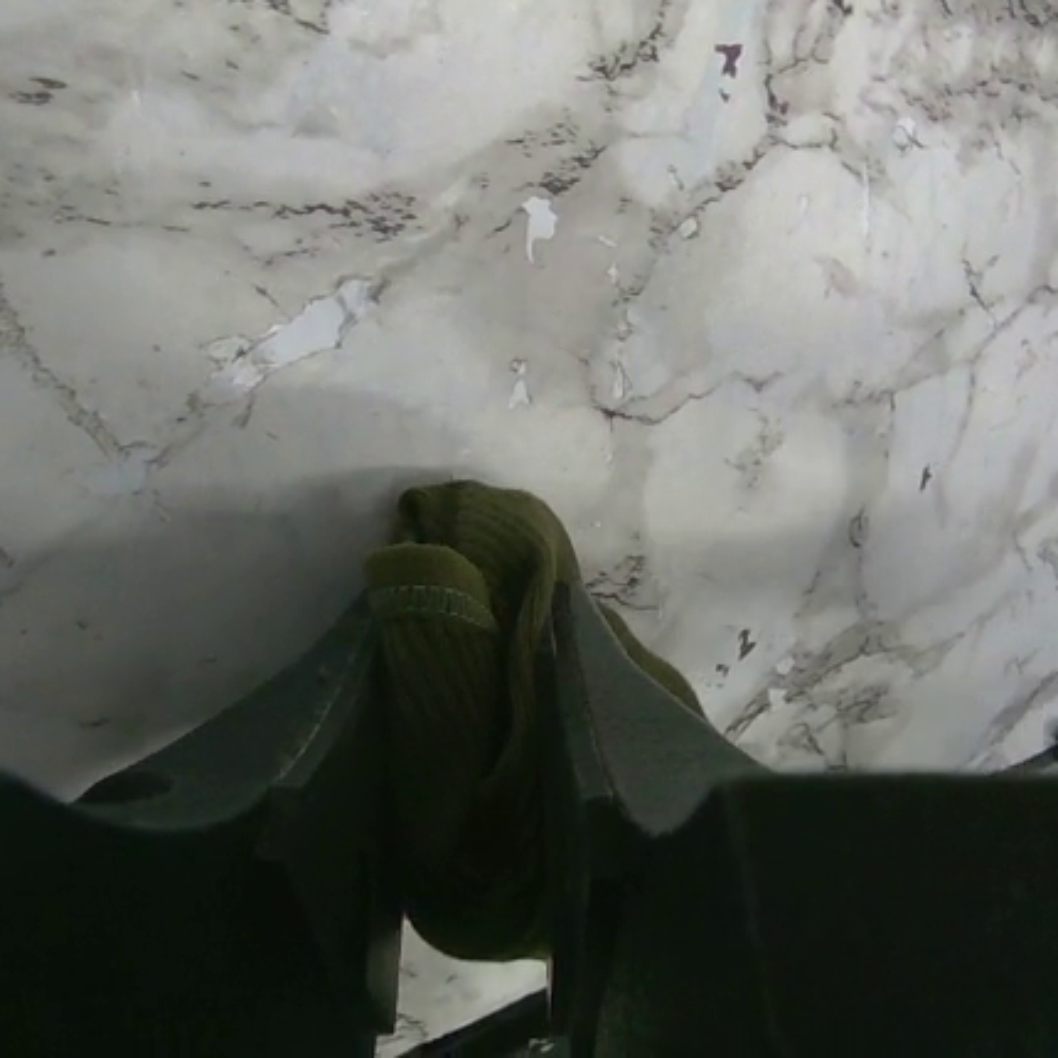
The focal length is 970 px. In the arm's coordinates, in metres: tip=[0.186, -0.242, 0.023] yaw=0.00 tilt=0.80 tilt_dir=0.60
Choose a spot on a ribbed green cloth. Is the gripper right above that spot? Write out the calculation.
Ribbed green cloth: pixel (476, 564)
Going straight down, the gripper lands at: (424, 565)
Offset right in the picture ≈ -0.005 m, ignoring height (the point only appears right of the landing spot because of the viewpoint)
Offset up in the picture ≈ 0.012 m
Picture right, in the arm's axes = (cos(yaw), sin(yaw)) = (cos(0.00), sin(0.00)) = (1.000, 0.000)
Picture up, in the arm's axes = (-sin(yaw), cos(yaw)) = (0.000, 1.000)
Move = offset right · picture right + offset up · picture up = -0.005 · (1.000, 0.000) + 0.012 · (0.000, 1.000) = (-0.005, 0.012) m
Goal = tip + move = (0.186, -0.242) + (-0.005, 0.012) = (0.181, -0.230) m
Distance to move = √((-0.005)² + 0.012²) = 0.013 m
Lined up (within 0.02 m)? 0.013 < 0.02, so yes
